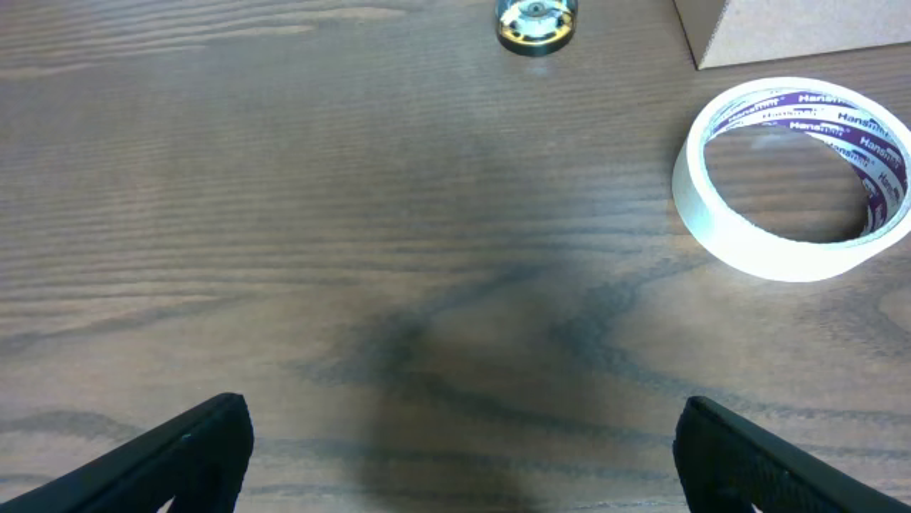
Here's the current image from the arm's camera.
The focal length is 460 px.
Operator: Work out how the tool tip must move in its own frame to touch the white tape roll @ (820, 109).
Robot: 163mm to the right, 41mm up and 144mm forward
